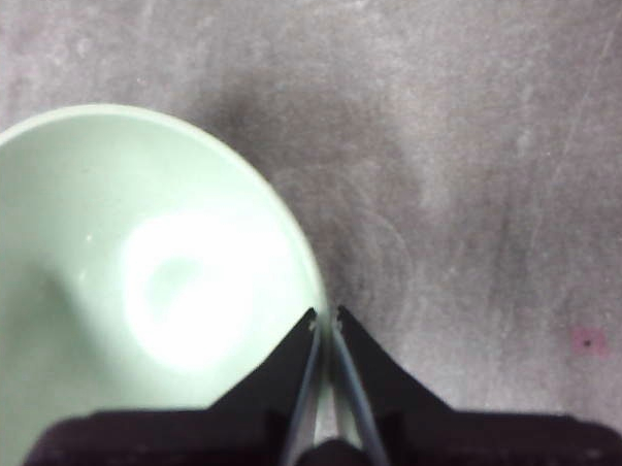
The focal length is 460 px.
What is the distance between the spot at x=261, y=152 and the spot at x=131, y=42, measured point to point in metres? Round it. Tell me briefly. About 0.10 m, straight-line.
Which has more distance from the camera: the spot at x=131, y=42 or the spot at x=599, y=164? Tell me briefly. The spot at x=131, y=42 is the farther one.
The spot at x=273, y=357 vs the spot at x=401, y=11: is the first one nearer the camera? Yes.
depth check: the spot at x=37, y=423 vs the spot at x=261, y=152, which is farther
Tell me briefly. The farther one is the spot at x=261, y=152.
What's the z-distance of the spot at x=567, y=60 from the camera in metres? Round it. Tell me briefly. 0.16 m.
